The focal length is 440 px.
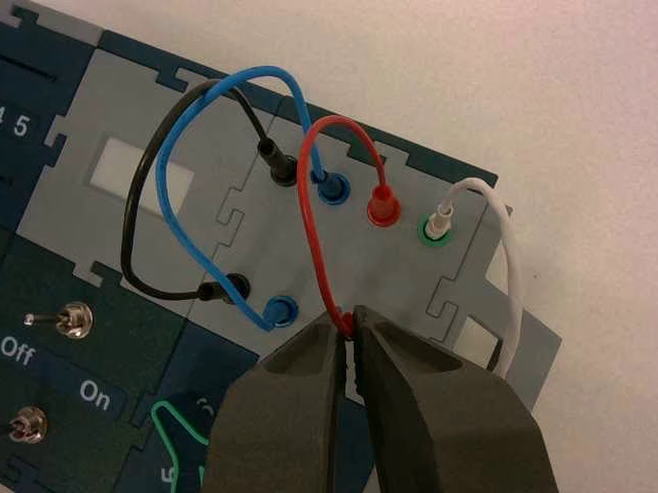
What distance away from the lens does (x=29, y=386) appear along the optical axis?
0.203 meters

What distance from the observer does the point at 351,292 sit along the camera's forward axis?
0.185 meters

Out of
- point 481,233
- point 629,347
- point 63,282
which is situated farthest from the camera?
point 629,347

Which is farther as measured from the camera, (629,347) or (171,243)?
(629,347)

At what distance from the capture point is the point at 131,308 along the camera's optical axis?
19.9cm

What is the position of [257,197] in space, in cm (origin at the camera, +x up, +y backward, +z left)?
(2.2, -19.3, 3.2)

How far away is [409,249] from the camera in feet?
0.600

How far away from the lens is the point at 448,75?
273mm

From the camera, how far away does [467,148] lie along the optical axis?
10.54 inches

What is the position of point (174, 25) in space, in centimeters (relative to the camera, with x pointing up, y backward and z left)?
(15.5, -30.2, 10.8)

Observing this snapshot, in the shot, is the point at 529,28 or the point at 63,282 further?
the point at 529,28

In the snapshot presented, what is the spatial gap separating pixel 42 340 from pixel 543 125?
294 millimetres

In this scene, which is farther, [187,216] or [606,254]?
[606,254]

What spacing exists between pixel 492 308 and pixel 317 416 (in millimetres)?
134

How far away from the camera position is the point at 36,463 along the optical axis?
200 millimetres

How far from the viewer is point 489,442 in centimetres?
5.7

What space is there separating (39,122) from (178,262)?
0.335 feet

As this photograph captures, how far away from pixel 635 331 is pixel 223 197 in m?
0.236

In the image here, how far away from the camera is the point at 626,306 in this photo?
0.249m

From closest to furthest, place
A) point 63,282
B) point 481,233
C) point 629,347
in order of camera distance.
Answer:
point 481,233 < point 63,282 < point 629,347

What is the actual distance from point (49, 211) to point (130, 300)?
61mm

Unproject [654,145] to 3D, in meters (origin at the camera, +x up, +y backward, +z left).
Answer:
(0.058, -0.253, -0.187)

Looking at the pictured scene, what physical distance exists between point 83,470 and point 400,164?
198 mm
